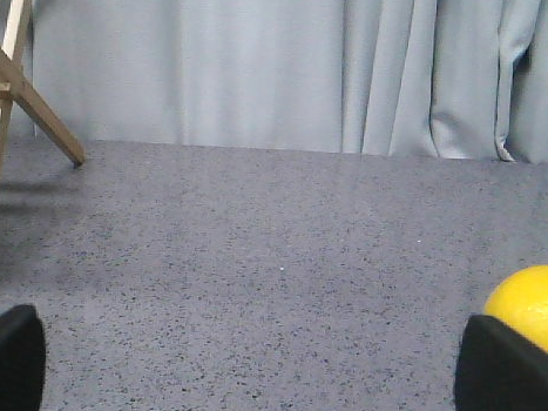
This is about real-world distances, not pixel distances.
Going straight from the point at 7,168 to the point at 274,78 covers 31.2 cm.
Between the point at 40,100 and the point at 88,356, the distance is 23.7 cm.
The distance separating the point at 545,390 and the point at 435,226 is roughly 49.3 cm.
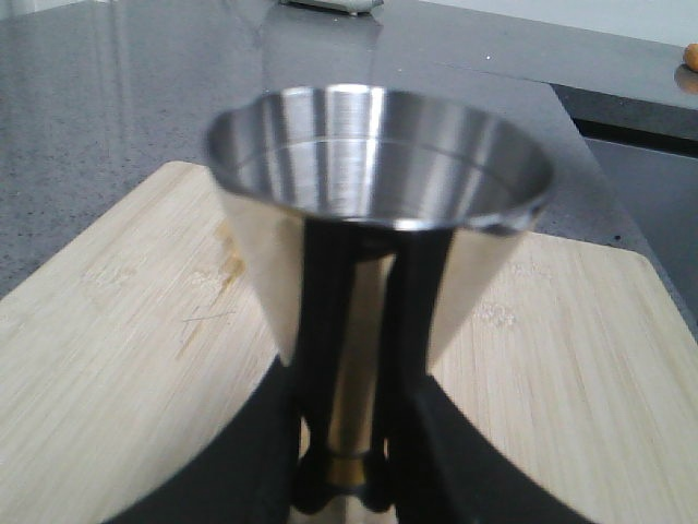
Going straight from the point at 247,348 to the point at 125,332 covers 4.4 cm.
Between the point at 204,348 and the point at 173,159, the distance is 20.2 cm.
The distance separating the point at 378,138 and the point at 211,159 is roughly 3.2 cm.
